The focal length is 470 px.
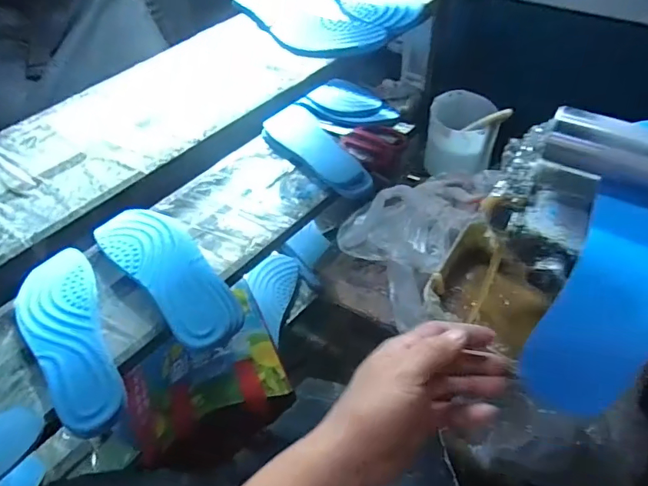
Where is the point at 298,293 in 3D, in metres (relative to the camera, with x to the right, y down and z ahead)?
(-0.044, 0.087, 0.814)

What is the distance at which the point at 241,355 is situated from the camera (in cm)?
62.1

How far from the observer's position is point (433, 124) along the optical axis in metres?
0.639

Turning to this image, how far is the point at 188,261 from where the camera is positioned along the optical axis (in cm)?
57.7

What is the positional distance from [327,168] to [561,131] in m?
0.398

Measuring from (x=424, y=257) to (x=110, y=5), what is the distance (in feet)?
2.491

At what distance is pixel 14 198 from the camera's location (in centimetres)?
43.2

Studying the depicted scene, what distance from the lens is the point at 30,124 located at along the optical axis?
505 mm

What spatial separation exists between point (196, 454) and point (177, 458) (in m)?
0.025

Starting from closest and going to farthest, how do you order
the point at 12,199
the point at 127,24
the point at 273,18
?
the point at 12,199 < the point at 273,18 < the point at 127,24

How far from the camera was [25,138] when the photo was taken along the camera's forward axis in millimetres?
491

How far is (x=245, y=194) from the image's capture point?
702 millimetres

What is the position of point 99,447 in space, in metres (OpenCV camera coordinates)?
(-0.328, 0.300, 0.686)

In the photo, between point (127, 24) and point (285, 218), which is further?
point (127, 24)

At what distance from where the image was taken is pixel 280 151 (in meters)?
0.759

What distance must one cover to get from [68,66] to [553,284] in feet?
2.792

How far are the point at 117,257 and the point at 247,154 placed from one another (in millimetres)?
275

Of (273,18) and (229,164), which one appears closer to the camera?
(273,18)

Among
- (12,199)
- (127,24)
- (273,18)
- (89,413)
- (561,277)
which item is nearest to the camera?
(561,277)

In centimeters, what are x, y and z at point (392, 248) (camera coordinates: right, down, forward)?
(7.8, 0.7, 53.8)

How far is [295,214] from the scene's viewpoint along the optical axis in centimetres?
66.8

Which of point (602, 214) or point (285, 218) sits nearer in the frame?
point (602, 214)

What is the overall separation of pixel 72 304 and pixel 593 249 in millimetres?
548
